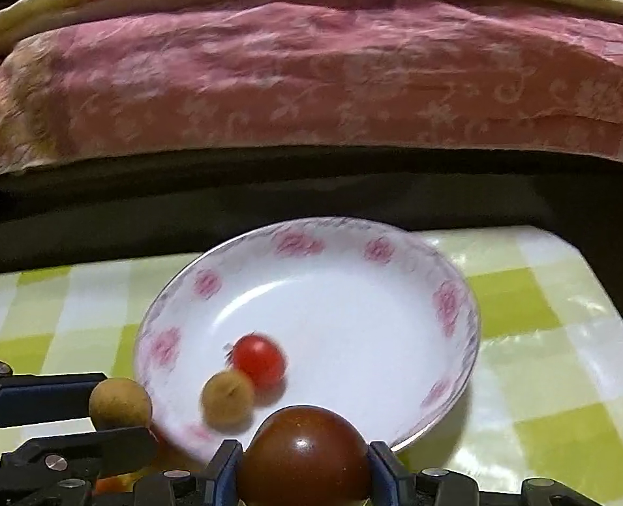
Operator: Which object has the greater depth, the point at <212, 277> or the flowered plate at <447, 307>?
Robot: point at <212, 277>
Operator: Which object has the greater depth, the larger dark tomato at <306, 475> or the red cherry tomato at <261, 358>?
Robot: red cherry tomato
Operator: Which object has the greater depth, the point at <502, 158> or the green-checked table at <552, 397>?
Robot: point at <502, 158>
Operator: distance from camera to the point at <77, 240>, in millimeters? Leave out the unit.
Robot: 356
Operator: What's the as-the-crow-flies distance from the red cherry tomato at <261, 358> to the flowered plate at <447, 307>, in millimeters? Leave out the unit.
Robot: 102
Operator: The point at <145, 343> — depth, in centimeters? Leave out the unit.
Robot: 24.5
